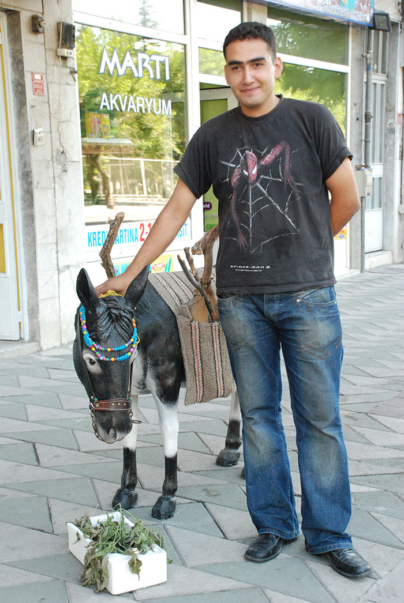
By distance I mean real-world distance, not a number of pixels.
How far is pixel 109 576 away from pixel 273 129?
182cm

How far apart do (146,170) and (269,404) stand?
16.9 feet

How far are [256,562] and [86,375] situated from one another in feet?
3.42

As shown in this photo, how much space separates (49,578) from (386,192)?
34.2 feet

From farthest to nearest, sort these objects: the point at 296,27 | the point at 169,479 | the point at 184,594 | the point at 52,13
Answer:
the point at 296,27 → the point at 52,13 → the point at 169,479 → the point at 184,594

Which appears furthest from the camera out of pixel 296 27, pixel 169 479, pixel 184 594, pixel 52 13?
pixel 296 27

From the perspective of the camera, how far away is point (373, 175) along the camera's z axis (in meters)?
11.6

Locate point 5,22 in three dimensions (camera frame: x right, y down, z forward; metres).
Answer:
(-1.70, -2.41, 5.91)

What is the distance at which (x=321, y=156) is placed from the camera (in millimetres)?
2641

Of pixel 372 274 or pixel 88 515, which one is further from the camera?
pixel 372 274

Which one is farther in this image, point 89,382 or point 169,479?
point 169,479

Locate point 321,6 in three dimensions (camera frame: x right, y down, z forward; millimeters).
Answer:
(1662, -4096, 9492)

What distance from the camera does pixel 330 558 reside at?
9.07ft

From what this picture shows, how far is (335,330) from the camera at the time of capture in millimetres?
2719

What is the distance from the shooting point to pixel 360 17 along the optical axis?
1016 centimetres

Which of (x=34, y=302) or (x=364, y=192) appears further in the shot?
(x=364, y=192)

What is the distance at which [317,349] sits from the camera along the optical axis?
8.82ft

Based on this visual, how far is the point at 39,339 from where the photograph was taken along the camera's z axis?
20.6 feet

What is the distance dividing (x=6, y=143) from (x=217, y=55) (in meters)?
3.42

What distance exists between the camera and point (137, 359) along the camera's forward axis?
310 cm

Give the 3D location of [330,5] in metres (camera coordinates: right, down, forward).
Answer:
(1.81, -4.17, 9.62)

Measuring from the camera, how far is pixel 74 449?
4082 mm

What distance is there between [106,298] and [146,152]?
5.09 meters
